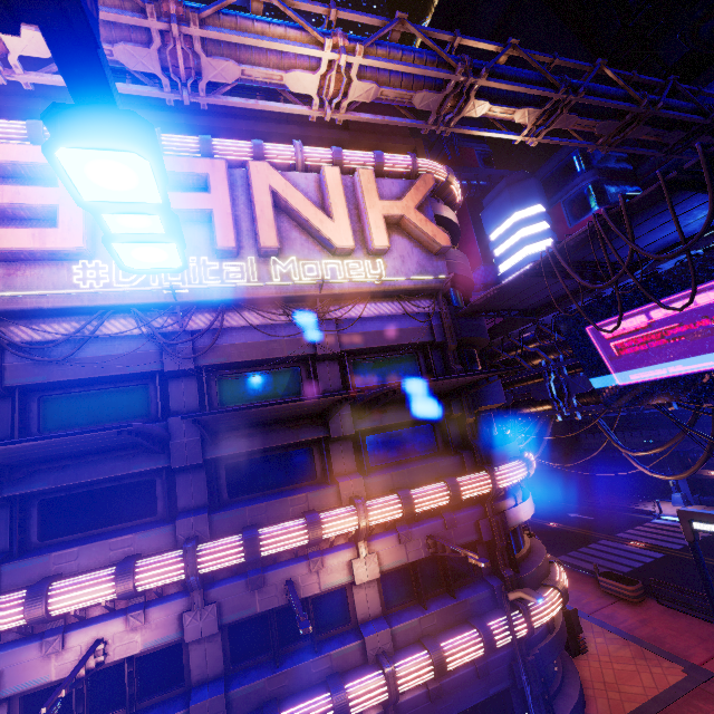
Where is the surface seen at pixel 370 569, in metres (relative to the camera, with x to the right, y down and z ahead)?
(0.46, 6.97, 11.71)

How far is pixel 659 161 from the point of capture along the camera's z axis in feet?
136

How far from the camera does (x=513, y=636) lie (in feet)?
38.2

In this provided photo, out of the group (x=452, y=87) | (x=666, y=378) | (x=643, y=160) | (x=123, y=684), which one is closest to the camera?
(x=123, y=684)

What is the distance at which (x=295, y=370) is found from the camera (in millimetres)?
13453

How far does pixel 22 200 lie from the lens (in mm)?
9883

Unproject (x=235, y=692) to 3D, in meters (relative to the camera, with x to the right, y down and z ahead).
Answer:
(-3.39, 9.38, 9.98)

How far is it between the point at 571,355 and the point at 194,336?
16962 millimetres

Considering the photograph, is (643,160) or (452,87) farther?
(643,160)

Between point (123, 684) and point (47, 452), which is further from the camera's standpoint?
point (123, 684)

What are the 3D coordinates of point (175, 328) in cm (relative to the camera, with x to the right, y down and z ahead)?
(-590, -93, 1162)

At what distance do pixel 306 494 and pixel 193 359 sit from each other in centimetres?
580

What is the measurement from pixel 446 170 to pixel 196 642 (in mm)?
20336

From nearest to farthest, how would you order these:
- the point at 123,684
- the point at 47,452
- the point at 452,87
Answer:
the point at 47,452 → the point at 123,684 → the point at 452,87

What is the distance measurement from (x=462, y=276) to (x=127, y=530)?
15.8 metres

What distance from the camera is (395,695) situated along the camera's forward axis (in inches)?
409

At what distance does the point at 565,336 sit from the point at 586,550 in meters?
21.5

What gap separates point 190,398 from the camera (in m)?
11.9

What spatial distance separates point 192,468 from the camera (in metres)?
11.3

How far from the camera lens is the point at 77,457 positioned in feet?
32.8

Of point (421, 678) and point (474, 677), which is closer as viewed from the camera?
point (421, 678)

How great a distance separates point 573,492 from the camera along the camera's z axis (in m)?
40.4

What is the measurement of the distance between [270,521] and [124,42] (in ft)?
48.9
